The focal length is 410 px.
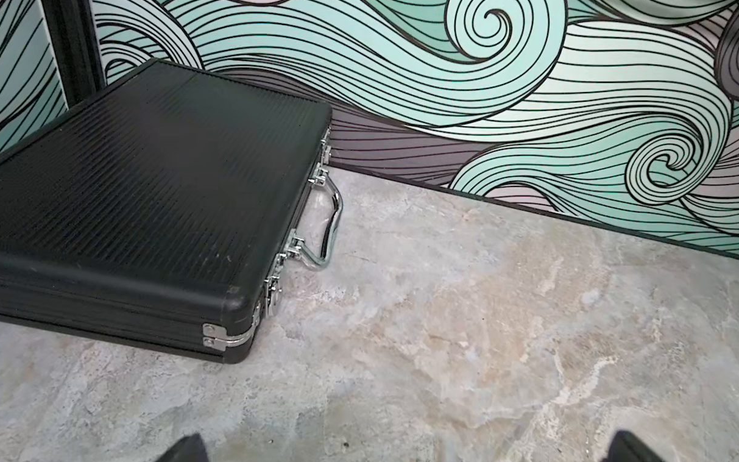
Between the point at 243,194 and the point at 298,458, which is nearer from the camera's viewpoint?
the point at 298,458

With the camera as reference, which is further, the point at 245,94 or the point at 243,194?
the point at 245,94

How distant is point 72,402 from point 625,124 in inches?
22.93

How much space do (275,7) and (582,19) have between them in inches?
13.07

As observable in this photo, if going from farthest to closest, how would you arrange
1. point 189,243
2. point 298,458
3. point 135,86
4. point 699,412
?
point 135,86
point 699,412
point 189,243
point 298,458

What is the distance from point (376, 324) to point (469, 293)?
0.330ft

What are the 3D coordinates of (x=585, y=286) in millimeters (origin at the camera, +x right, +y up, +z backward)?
(232, -55, -422)

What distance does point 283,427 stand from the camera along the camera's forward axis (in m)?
0.276

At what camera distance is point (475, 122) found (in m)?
0.491

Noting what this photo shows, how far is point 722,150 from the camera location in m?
0.483

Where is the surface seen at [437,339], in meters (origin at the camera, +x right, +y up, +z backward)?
(0.058, -0.085, -0.343)

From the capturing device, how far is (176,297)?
26.8cm

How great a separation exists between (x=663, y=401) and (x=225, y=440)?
1.131ft

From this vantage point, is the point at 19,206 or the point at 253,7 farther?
the point at 253,7

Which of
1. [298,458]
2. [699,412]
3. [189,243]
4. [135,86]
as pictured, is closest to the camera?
[298,458]

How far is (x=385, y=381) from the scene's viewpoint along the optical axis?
310 mm

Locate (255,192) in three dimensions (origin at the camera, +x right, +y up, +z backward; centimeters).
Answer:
(-9.2, 3.0, -34.4)

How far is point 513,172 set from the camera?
1.725ft

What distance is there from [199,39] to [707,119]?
61.3 centimetres

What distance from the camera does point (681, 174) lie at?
0.506 m

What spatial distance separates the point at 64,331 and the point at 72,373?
2.9 cm

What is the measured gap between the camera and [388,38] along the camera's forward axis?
448 millimetres

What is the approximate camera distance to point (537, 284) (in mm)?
412
